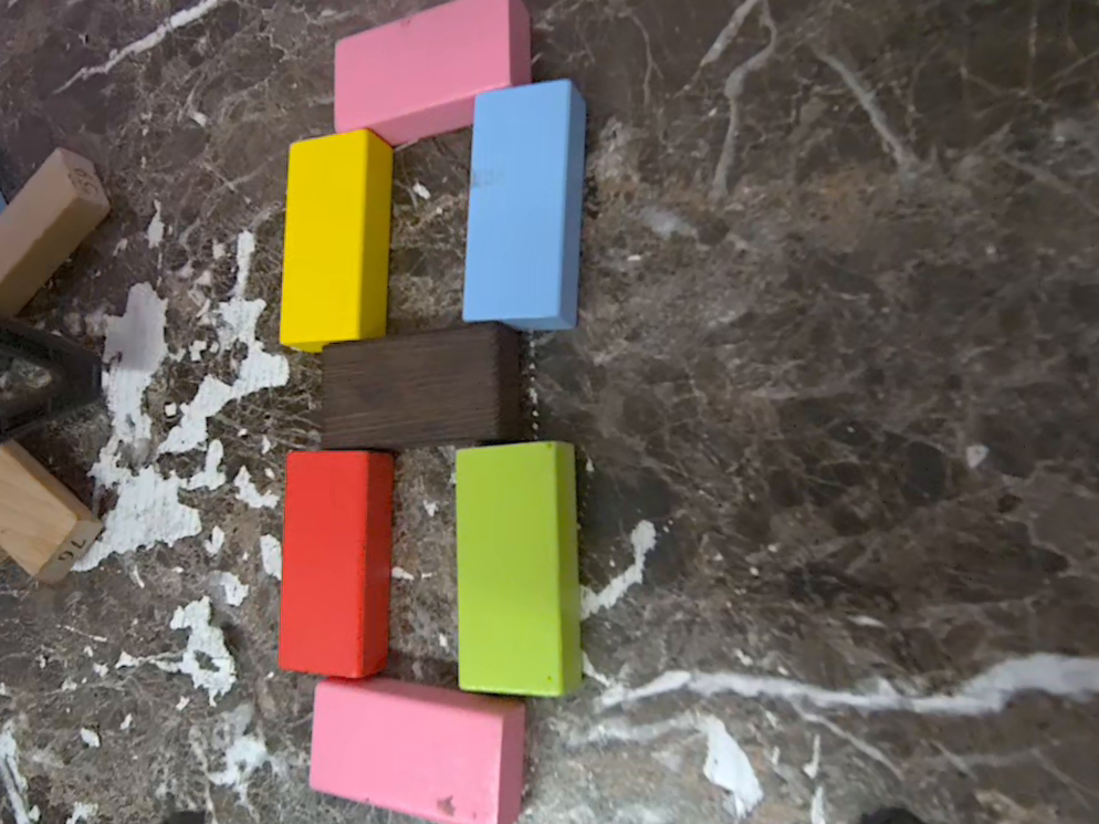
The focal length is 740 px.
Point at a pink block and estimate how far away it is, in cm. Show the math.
Position in the image: (412, 72)
Edges: (334, 106), (529, 40)
Span in pixels = sqrt((529 - 334)^2 + (106 - 40)^2) = 206 px
Actual span: about 6.3 cm
Distance from the camera = focal length * actual span / span in pixels = 740 * 6.3 / 206 = 22.6 cm
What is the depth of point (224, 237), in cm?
26.4
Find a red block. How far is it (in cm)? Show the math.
Position in the image: (338, 487)
Edges: (283, 561), (391, 566)
Span in pixels = sqrt((391 - 283)^2 + (566 - 561)^2) = 108 px
Actual span: about 3.3 cm
Distance from the camera = focal length * actual span / span in pixels = 740 * 3.3 / 108 = 22.6 cm
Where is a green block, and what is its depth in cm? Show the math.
Position in the image: (515, 500)
Edges: (456, 570), (576, 569)
Span in pixels = sqrt((576 - 456)^2 + (570 - 569)^2) = 120 px
Actual span: about 3.2 cm
Distance from the camera = focal length * actual span / span in pixels = 740 * 3.2 / 120 = 19.7 cm
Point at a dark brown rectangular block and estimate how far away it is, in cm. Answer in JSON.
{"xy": [420, 389], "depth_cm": 20.8}
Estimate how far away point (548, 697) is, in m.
0.202
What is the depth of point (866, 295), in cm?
17.8
